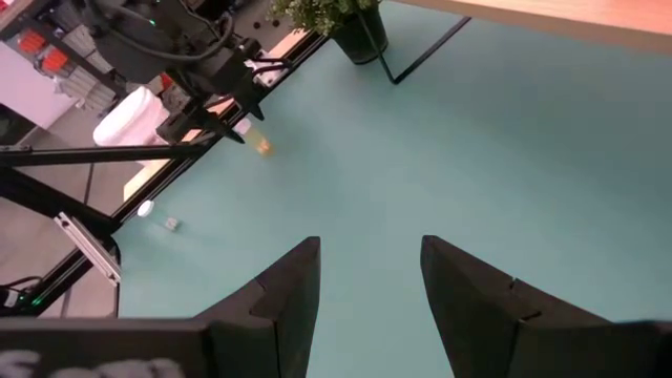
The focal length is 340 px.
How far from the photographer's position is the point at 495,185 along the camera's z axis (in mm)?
310

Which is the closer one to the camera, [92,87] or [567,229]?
[567,229]

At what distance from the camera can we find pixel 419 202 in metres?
0.342

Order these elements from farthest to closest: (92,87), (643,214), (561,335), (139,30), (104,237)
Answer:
1. (92,87)
2. (104,237)
3. (139,30)
4. (643,214)
5. (561,335)

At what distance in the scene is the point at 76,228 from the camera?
556 mm

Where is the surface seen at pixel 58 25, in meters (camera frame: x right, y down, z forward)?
(-1.647, -0.973, 1.984)

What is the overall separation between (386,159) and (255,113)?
231 millimetres

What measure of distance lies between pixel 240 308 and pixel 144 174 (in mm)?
760

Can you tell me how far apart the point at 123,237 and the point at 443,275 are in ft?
2.209

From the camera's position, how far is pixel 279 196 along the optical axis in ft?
1.489

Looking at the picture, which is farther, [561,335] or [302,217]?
[302,217]

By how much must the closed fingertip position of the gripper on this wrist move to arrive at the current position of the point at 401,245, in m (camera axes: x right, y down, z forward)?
(0.051, 0.034, 0.216)

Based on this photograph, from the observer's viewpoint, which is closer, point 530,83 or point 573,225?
point 573,225

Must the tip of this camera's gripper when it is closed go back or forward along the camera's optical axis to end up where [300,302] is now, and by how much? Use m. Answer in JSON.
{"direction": "back", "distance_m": 0.034}

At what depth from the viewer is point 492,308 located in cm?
6.5

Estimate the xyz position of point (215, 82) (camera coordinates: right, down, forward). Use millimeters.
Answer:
(-146, -130, 405)

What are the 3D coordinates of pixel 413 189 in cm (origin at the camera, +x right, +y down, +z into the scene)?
(7.9, -0.1, 35.4)

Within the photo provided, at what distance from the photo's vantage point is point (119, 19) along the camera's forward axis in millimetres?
322

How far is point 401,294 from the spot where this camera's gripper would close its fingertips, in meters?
0.208

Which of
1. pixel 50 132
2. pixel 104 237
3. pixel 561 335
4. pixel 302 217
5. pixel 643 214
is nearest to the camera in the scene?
pixel 561 335

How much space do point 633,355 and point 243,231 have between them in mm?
448

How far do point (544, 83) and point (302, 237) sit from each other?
30.5cm

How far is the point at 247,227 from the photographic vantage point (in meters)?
0.454

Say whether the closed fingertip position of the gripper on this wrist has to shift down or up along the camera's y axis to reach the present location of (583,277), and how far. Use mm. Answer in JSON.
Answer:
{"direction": "down", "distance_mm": 43}

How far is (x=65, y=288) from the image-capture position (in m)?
0.634

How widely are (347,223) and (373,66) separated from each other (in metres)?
0.265

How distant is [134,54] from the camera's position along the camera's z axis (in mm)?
338
